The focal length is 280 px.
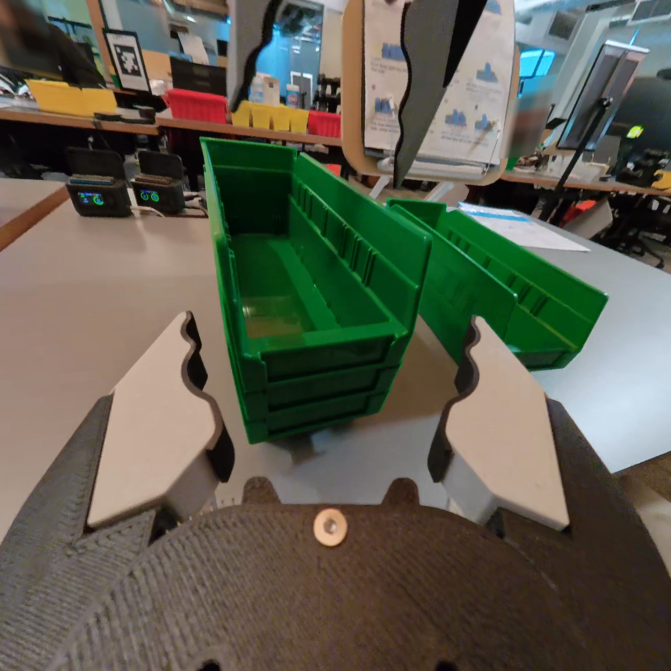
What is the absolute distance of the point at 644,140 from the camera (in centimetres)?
441.4

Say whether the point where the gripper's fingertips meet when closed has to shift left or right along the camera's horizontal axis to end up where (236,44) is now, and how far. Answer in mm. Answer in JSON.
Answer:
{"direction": "left", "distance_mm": 55}

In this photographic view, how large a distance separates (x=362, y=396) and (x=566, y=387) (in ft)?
0.84

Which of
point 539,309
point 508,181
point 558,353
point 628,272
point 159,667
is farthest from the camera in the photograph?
point 508,181

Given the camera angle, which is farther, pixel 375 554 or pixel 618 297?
pixel 618 297

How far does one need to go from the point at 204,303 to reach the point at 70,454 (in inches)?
11.35

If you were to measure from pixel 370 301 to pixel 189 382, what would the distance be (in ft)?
0.45

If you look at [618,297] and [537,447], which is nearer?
[537,447]

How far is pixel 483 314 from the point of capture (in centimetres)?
25.9

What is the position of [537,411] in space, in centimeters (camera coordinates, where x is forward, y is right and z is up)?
(7.8, 5.6, -2.1)

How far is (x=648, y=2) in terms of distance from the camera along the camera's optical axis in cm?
457.7

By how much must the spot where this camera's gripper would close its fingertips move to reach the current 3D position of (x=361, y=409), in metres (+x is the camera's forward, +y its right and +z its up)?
(0.049, 0.019, -0.067)

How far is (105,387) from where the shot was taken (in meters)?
0.23

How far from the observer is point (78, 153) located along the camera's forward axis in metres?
0.46

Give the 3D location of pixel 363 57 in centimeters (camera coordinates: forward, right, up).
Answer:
(41.7, 4.2, 41.3)

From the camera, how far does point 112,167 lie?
48.4 cm

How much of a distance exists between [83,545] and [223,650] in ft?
0.11

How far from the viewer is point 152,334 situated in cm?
28.2

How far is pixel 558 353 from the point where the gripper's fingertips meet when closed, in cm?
24.8

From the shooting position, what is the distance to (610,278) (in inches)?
22.43

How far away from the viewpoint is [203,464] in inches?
2.55

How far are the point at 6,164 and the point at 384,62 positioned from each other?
1921mm

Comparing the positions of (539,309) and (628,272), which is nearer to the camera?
(539,309)

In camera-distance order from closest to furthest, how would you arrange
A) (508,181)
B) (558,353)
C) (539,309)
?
(558,353) → (539,309) → (508,181)

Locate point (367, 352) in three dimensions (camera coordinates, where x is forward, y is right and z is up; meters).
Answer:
(0.164, 0.019, -0.010)

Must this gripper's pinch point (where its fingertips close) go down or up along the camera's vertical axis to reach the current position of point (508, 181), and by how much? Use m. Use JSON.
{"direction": "up", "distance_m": 1.235}

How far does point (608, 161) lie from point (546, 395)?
4.45 m
